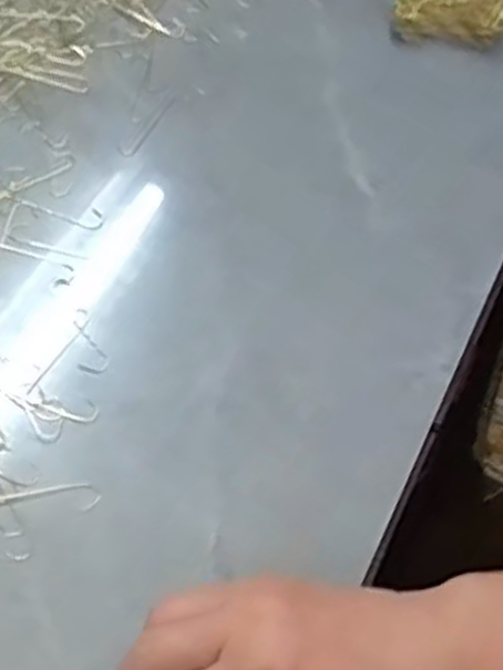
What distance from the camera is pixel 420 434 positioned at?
450mm

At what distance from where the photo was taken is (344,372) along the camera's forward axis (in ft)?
1.511

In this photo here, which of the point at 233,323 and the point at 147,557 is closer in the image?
the point at 147,557

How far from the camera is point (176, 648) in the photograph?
12.35 inches

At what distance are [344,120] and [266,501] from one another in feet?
0.885

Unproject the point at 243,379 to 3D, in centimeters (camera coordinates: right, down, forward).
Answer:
(-0.5, 2.3, 44.5)

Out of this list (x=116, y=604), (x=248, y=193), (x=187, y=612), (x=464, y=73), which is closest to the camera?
(x=187, y=612)

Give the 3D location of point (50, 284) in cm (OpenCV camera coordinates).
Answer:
(-11.0, -2.8, 47.5)

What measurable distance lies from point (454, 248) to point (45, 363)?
23.9 centimetres

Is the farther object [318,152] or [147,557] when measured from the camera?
[318,152]

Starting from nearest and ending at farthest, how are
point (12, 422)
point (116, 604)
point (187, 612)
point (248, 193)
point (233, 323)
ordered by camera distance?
point (187, 612) < point (116, 604) < point (12, 422) < point (233, 323) < point (248, 193)

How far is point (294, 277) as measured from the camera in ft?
1.581

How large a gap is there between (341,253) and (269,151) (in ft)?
0.335

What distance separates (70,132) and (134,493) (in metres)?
0.252

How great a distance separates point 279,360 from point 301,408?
0.028 meters

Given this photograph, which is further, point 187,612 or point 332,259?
point 332,259

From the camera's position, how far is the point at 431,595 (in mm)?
340

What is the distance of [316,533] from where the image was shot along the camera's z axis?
0.402 metres

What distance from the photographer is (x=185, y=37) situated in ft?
2.019

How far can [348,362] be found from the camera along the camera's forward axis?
1.525ft

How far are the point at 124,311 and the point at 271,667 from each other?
22.6cm

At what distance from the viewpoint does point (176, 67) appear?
1.943ft

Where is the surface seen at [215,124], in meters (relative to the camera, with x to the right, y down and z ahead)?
(-0.024, -0.133, 0.569)
